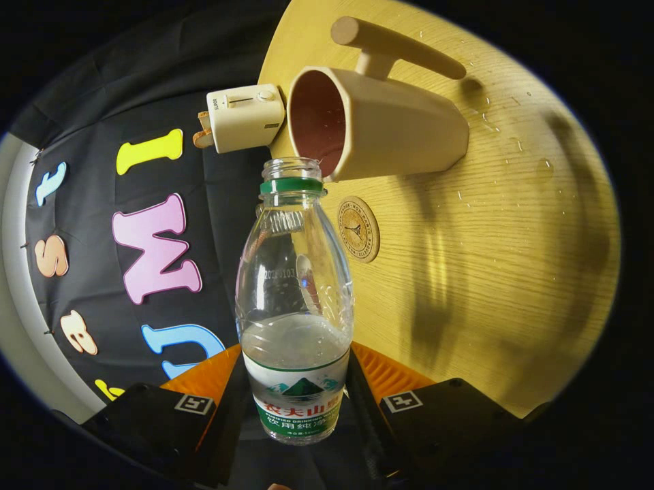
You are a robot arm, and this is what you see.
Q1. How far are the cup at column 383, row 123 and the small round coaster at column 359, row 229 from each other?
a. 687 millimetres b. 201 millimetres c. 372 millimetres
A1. b

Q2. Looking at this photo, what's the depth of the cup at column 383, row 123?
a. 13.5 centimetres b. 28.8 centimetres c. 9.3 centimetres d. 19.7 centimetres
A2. c

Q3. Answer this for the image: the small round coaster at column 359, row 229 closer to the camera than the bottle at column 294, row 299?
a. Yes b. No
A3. b

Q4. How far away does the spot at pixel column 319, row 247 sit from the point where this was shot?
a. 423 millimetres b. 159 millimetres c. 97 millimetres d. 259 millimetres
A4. c

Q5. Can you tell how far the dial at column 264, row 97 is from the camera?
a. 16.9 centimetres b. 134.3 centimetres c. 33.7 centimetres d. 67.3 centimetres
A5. c

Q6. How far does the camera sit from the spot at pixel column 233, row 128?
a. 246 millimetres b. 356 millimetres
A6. b

